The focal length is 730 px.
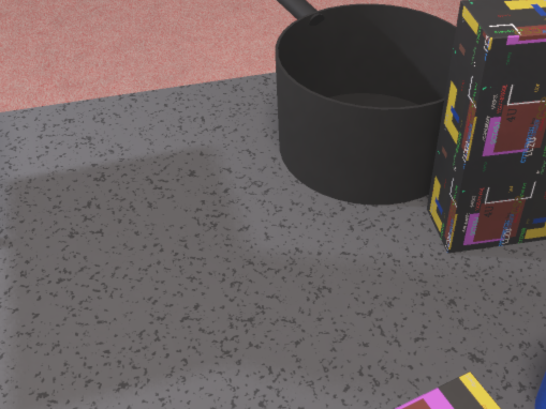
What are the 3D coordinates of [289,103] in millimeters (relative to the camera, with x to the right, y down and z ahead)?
(15, -96, 687)

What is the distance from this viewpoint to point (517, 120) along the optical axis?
0.564 meters

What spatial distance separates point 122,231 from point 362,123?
0.241 metres

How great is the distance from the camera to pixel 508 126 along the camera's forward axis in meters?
0.567

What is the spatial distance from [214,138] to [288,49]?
4.94 inches

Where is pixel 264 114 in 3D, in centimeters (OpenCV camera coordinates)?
(-0.9, -10.2, 82.4)

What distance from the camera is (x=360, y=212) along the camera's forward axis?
700 mm

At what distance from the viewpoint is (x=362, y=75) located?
830 millimetres

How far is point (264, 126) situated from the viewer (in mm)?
806

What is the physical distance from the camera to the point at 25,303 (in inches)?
24.63

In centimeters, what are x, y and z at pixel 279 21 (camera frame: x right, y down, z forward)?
(2.6, -72.9, 289.8)

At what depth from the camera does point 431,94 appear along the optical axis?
80.5 cm

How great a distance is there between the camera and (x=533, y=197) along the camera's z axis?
0.626 m

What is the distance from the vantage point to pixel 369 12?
779 millimetres
